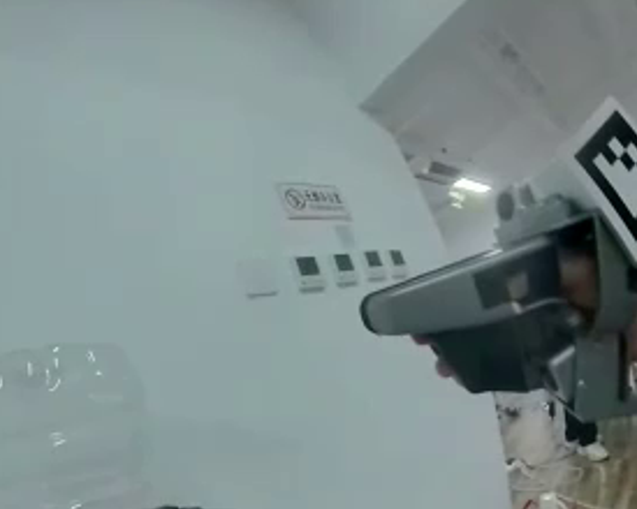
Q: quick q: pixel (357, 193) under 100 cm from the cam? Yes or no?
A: no
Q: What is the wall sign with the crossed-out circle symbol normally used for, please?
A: It is normally used to tell people that something is not allowed.
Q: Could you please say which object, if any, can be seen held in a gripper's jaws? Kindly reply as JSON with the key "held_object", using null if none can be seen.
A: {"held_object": null}
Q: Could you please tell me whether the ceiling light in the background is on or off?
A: It is on
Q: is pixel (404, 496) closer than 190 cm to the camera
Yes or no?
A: yes
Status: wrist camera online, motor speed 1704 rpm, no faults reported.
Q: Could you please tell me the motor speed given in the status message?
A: The motor speed is 1704 rpm.
